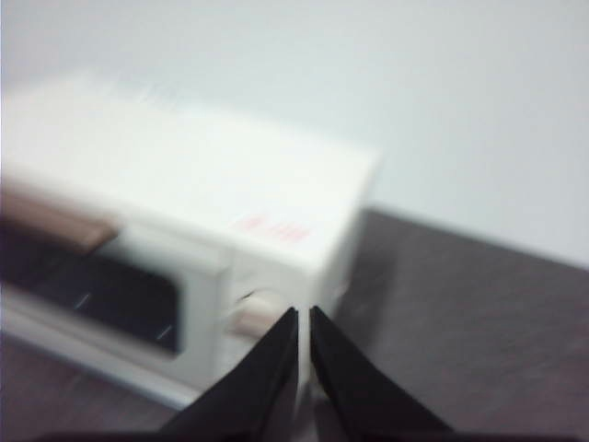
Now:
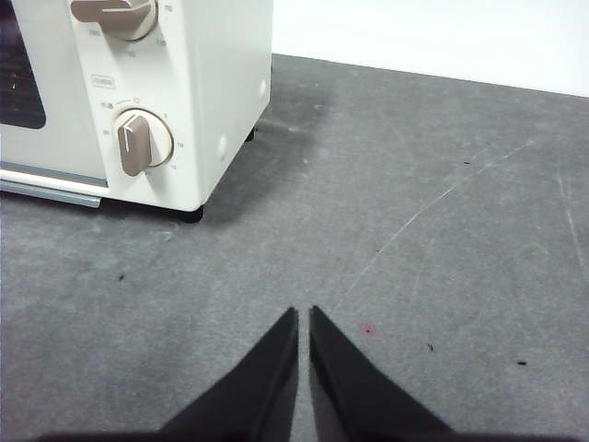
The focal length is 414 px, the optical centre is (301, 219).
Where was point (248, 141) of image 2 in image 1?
hidden
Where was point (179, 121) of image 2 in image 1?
hidden
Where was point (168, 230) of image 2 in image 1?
hidden
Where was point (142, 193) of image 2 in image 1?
hidden
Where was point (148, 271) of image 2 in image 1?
out of view
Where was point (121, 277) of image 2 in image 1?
out of view
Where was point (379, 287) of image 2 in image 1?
out of view
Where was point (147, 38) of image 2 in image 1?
hidden
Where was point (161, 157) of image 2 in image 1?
hidden
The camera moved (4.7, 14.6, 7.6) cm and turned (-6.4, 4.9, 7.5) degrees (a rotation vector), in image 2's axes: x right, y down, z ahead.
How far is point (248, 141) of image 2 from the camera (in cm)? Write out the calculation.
Same point in image 1: hidden, so can't triangulate
Depth ≈ 43.0 cm
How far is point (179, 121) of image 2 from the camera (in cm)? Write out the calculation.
Same point in image 1: hidden, so can't triangulate
Depth ≈ 24.0 cm
